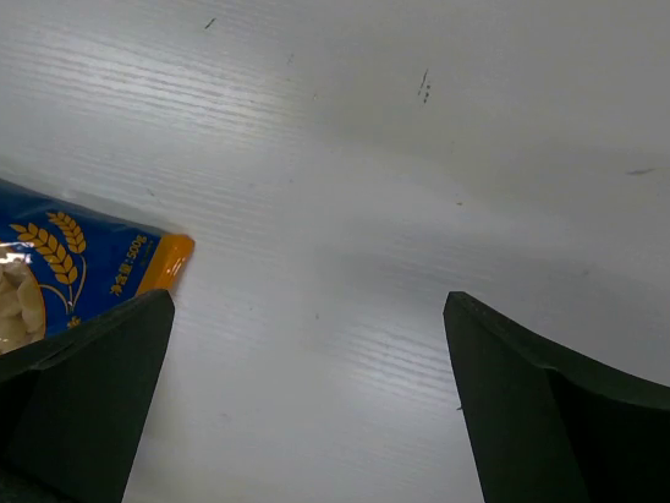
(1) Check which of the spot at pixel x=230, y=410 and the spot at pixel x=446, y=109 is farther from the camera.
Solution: the spot at pixel x=230, y=410
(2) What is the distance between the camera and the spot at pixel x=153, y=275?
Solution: approximately 259 mm
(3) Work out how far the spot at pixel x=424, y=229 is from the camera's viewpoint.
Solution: approximately 260 mm
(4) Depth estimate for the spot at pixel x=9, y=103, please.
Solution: approximately 261 mm
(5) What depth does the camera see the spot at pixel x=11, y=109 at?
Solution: approximately 261 mm
